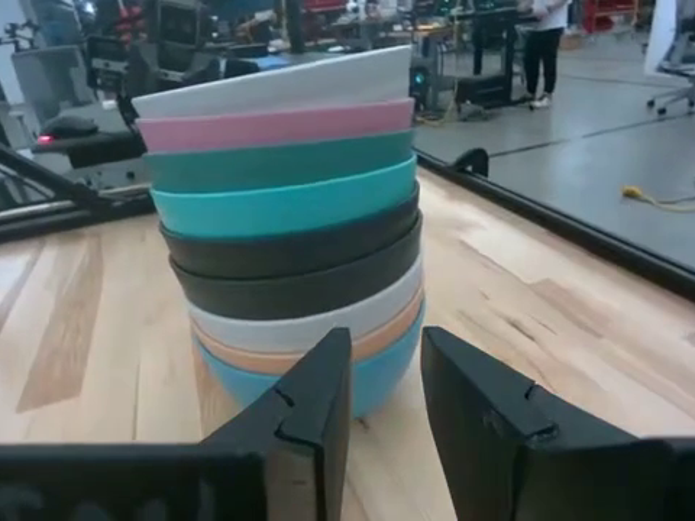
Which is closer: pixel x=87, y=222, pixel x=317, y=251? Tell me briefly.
Closer: pixel x=317, y=251

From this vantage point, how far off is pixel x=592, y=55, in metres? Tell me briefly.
6.19 m.

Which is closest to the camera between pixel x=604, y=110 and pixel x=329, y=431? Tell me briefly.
Pixel x=329, y=431, by the look of it.

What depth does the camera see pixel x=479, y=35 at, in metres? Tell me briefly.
Roughly 4.97 m.

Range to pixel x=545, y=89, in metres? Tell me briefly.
Approximately 5.05 m.

